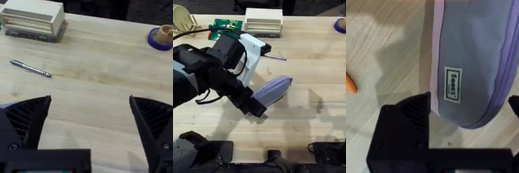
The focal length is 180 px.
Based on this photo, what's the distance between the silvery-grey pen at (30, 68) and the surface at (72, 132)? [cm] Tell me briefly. Best guess: 23.9 cm.
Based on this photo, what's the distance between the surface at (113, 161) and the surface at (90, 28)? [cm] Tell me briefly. Best guess: 47.4 cm.
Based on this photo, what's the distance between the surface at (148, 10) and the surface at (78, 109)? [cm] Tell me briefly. Best guess: 215.8 cm.
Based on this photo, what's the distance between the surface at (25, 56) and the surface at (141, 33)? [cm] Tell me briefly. Best guess: 42.7 cm.
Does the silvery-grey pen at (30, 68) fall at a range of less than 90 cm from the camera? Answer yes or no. yes
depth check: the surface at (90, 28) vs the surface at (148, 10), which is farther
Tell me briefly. Farther: the surface at (148, 10)
